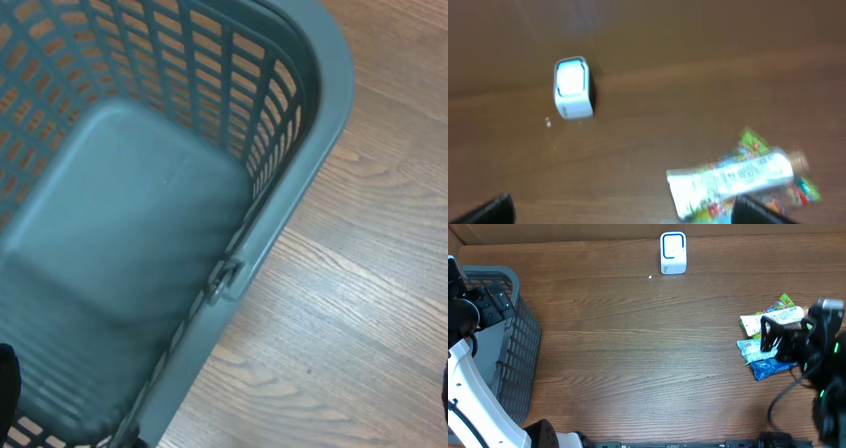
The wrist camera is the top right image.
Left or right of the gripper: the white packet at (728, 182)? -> right
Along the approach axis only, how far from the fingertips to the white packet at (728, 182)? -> roughly 21.8 cm
